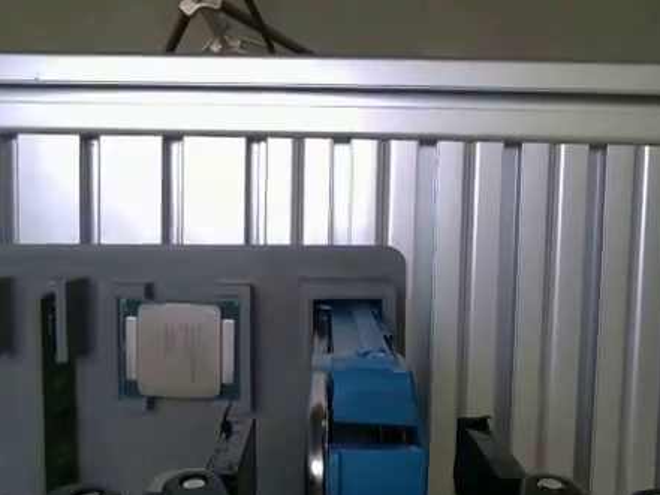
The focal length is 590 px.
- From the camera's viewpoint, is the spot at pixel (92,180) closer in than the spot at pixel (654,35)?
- Yes
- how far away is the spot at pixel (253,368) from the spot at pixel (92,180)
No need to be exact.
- 118 millimetres
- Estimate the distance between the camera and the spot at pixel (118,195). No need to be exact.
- 274 millimetres
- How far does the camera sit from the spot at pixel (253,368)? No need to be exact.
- 270 millimetres
